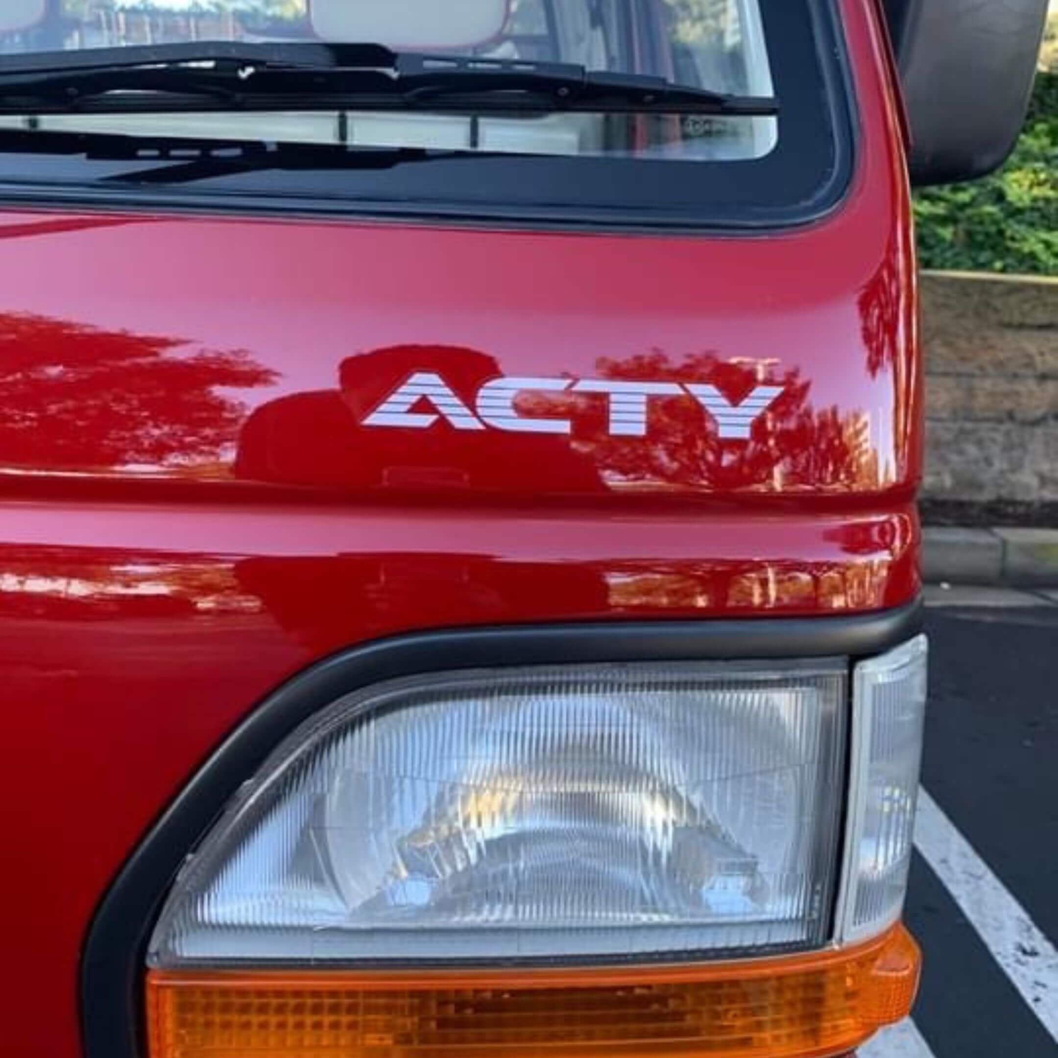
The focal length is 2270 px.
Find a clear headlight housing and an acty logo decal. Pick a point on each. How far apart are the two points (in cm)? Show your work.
Clear headlight housing: pixel (536, 823), depth ≈ 97.3 cm
Acty logo decal: pixel (515, 422), depth ≈ 94.4 cm
Offset in the image plane ≈ 17.1 cm
Depth offset = 97.3 - 94.4 = 2.9 cm
Distance = √(offset in the image plane² + depth offset²) = √(17.1² + 2.9²) = 17.3 cm
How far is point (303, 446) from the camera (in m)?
0.937
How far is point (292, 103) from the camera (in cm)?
99.8
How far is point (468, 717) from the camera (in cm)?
96.0
